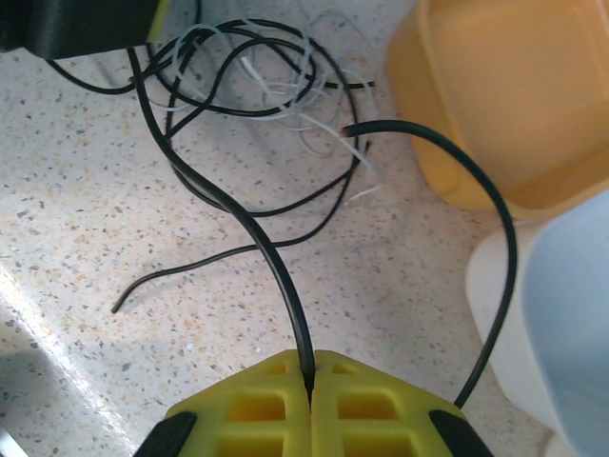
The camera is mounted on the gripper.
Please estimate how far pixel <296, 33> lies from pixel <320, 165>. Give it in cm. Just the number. 9
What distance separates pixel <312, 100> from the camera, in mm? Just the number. 245
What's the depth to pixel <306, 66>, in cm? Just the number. 24
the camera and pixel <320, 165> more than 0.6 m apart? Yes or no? No.
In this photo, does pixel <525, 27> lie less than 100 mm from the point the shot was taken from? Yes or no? No.
